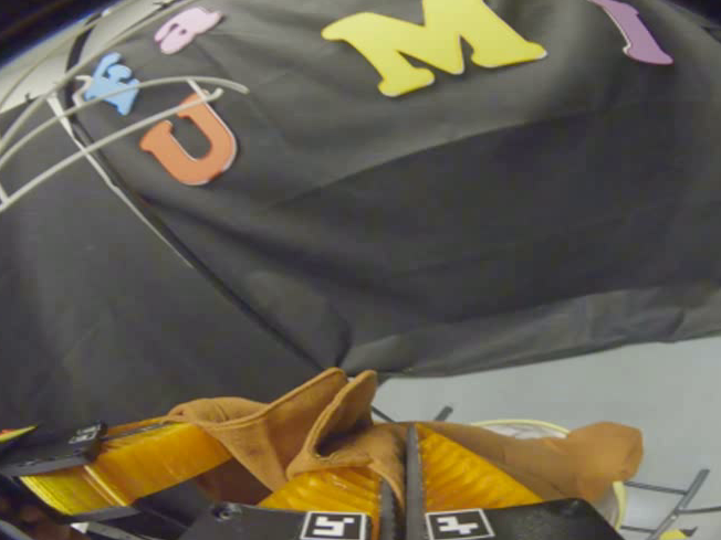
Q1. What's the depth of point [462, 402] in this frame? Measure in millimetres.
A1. 983 mm.

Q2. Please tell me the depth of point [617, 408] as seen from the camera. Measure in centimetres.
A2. 62.3 cm.

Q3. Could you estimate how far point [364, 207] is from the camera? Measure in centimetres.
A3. 82.4 cm.

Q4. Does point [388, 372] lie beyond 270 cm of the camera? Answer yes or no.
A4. No.

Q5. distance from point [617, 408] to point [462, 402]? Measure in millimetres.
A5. 522 mm.

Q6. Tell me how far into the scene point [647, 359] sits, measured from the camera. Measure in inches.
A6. 26.2 in.

